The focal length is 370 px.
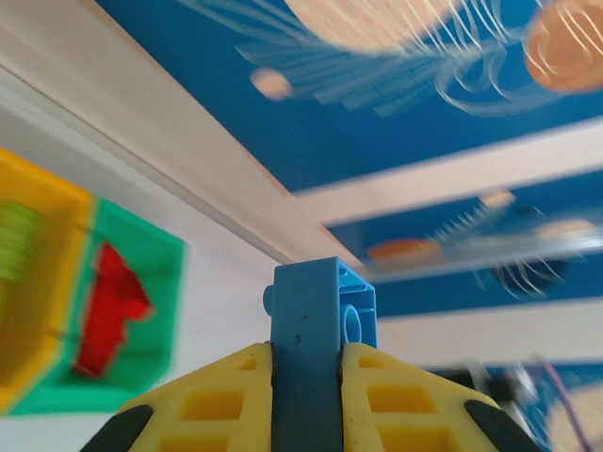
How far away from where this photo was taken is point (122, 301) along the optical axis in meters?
0.368

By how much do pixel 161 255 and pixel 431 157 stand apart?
14.97 inches

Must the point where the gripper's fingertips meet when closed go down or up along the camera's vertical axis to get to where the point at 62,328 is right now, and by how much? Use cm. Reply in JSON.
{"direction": "down", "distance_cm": 4.4}

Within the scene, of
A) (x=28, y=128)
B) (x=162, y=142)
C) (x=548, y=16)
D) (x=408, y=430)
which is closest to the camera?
(x=408, y=430)

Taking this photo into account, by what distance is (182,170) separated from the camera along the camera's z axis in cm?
54.5

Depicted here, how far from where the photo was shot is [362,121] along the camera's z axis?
1.482ft

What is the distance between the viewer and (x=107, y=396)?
0.341 metres

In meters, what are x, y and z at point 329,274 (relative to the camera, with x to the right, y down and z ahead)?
(0.007, 0.012, 0.092)

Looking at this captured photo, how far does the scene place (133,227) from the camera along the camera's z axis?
14.57 inches

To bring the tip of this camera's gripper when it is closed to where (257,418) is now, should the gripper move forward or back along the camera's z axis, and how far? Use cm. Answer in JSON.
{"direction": "back", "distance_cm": 3.4}

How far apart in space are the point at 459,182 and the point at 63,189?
52.7cm

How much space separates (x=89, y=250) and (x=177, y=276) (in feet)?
0.361

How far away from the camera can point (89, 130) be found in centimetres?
44.3

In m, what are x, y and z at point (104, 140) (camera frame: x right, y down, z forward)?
(-0.246, -0.105, 0.457)

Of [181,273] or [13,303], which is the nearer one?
[13,303]

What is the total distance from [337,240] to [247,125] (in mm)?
392

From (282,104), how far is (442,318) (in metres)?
0.639

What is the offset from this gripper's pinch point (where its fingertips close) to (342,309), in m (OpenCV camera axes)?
(0.009, -0.013, 0.002)

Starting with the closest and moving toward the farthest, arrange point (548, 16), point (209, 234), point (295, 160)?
point (548, 16) → point (295, 160) → point (209, 234)

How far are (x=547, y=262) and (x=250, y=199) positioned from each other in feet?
2.131

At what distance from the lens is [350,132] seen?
0.472m

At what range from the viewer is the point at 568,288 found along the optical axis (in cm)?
75.7

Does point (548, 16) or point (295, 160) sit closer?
point (548, 16)

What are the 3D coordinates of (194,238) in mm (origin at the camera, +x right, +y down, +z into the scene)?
(-163, 20, 564)

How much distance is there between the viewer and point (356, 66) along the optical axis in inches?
14.89

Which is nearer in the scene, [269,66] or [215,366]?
[215,366]

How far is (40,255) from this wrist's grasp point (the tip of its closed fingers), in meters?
0.318
